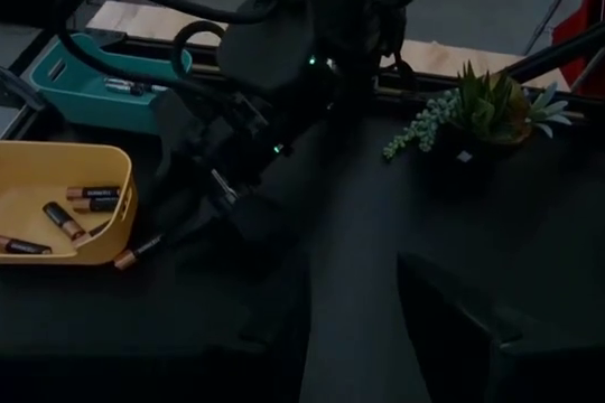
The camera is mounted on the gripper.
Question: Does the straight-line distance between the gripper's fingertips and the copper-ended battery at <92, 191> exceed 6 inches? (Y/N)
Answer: Y.

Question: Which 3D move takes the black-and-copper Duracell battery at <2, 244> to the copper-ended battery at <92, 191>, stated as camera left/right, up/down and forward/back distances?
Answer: 2.3 inches right, 1.9 inches up and 1.5 inches forward.

